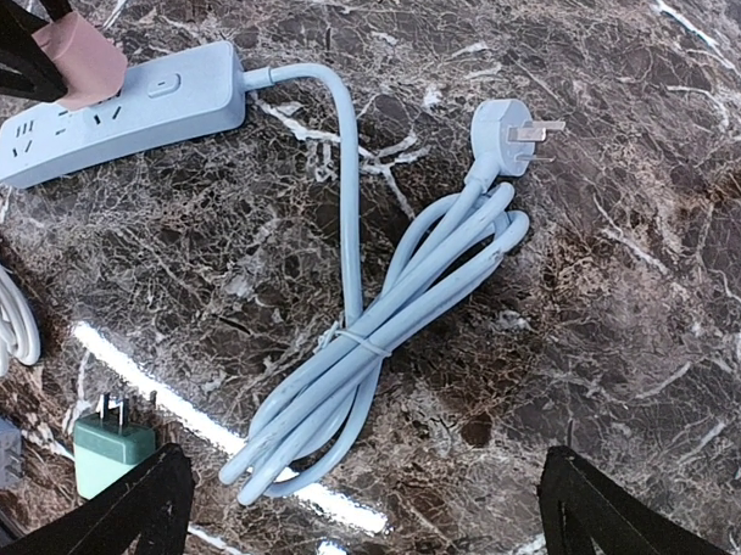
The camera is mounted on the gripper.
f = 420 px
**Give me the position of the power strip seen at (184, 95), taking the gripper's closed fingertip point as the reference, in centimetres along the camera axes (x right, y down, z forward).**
(-9.0, -13.5, 8.8)

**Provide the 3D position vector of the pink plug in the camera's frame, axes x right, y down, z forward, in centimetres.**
(-12.6, -9.0, 14.8)

